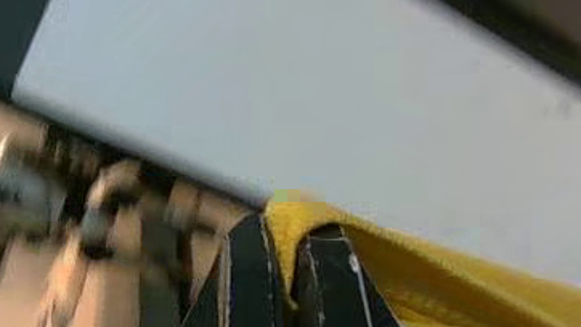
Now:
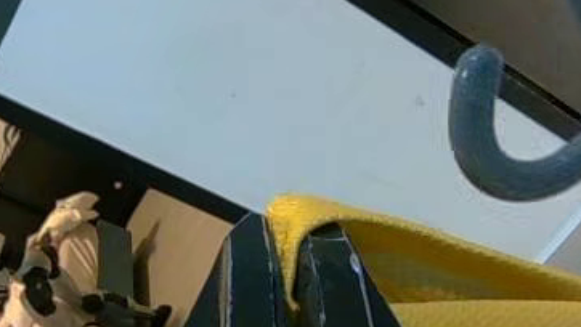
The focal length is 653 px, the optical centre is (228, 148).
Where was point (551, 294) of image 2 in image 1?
on the gripper
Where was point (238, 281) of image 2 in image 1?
on the gripper
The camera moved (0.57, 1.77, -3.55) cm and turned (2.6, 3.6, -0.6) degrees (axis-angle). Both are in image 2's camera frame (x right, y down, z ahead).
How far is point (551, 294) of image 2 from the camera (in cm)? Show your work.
In image 1: it moves with the camera, so can't triangulate
Estimated depth ≈ 12.3 cm
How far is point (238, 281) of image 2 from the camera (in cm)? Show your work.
In image 1: it moves with the camera, so can't triangulate
Estimated depth ≈ 8.5 cm
